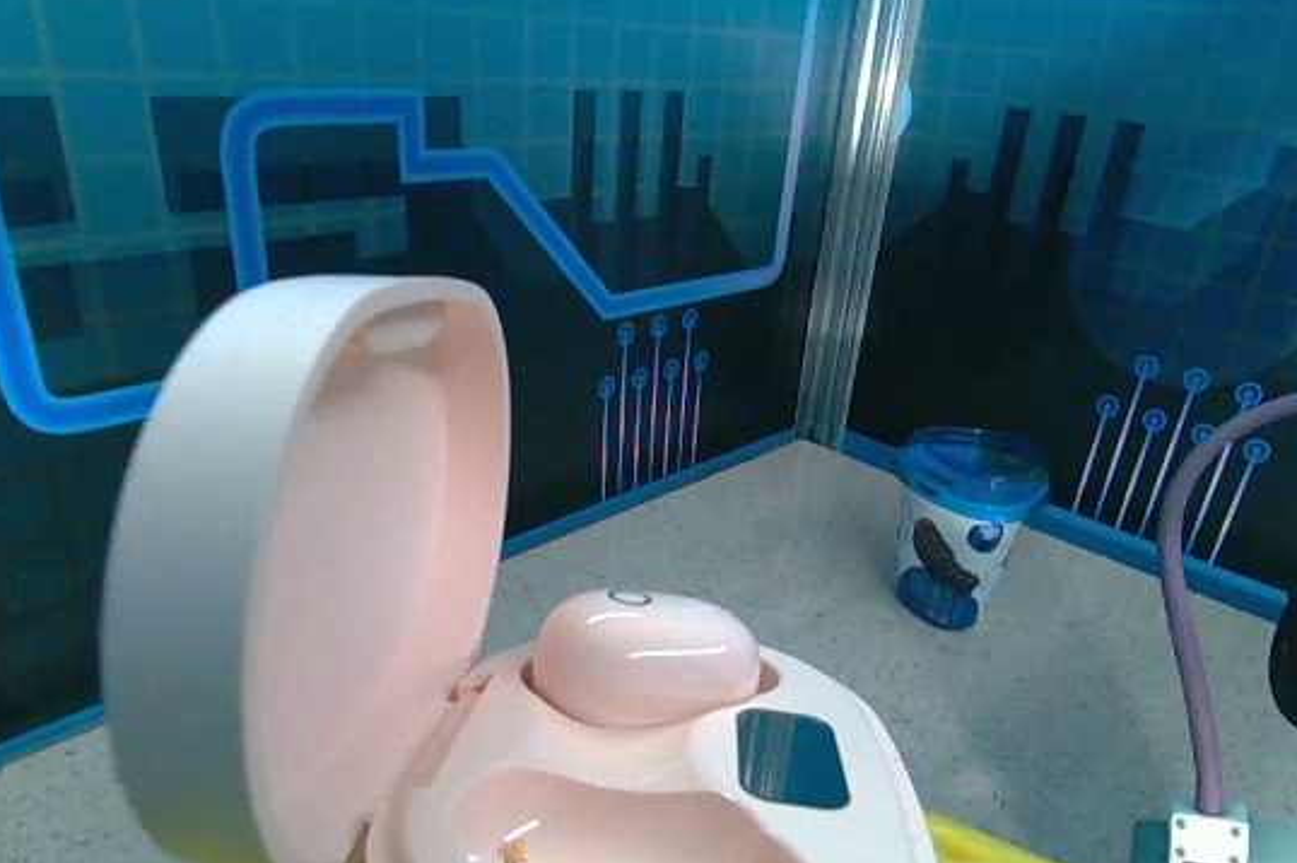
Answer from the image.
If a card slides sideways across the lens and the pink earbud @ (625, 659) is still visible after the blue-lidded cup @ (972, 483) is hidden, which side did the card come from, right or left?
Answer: right
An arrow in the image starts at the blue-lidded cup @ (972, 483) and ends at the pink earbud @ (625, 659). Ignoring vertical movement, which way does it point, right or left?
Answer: left
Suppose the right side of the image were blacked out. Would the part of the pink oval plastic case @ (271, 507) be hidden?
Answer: no
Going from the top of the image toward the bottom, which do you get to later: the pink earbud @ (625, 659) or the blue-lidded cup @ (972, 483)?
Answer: the pink earbud
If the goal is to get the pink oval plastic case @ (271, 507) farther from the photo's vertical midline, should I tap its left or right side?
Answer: right
